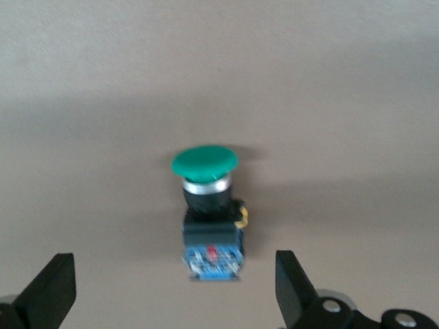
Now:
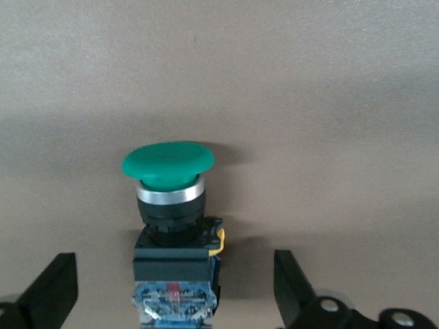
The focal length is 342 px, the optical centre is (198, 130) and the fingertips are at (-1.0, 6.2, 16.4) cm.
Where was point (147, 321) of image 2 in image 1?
[193, 275]
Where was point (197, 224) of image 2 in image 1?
[227, 206]
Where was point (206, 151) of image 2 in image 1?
[232, 153]
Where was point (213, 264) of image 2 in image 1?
[239, 234]
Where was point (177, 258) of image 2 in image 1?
[213, 230]
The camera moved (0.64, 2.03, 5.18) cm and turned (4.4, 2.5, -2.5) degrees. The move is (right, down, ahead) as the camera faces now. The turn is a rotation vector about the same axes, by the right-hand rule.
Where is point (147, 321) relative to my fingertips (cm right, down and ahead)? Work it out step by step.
Match in image 1: (193, 275)
Lens distortion: small
With the camera's turn undone = (193, 275) rotated by (-4.4, -2.5, 2.5) degrees = (170, 307)
Shift in x = 170 − 147 = 23 px
Pixels from centre = 170 − 198 = -28 px
Depth = (focal length × move right − pixels from centre × move ahead) / shift = (342 × 0.64 − (-28) × 5.18) / 23 = (218.88 − (-145.04)) / 23 = 363.92 / 23 = 15.8 cm
Right of the camera = (x − centre x) × depth / focal length = (147 − 198) × 15.8 / 342 = -2.4 cm
Down from the camera = (y − centre y) × depth / focal length = (321 − 130) × 15.8 / 342 = 8.8 cm
From the fingertips = (right, down, depth) − fingertips = (-2.4, 8.8, 15.8) − (-1.0, 6.2, 16.4) = (-1.4, 2.6, -0.6) cm
Would the fingertips close on that exact spot? no
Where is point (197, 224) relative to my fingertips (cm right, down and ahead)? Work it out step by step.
Match in image 1: (227, 206)
Lens distortion: small
With the camera's turn undone = (227, 206) rotated by (-4.4, -2.5, 2.5) degrees = (208, 235)
Shift in x = 208 − 197 = 11 px
Pixels from centre = 208 − 198 = 10 px
Depth = (focal length × move right − pixels from centre × move ahead) / shift = (342 × 0.64 − 10 × 5.18) / 11 = (218.88 − 51.8) / 11 = 167.08 / 11 = 15.2 cm
Right of the camera = (x − centre x) × depth / focal length = (197 − 198) × 15.2 / 342 = 0.0 cm
Down from the camera = (y − centre y) × depth / focal length = (224 − 130) × 15.2 / 342 = 4.2 cm
From the fingertips = (right, down, depth) − fingertips = (0.0, 4.2, 15.2) − (-1.0, 6.2, 16.4) = (1.0, -2.0, -1.2) cm
Would the fingertips close on that exact spot? no
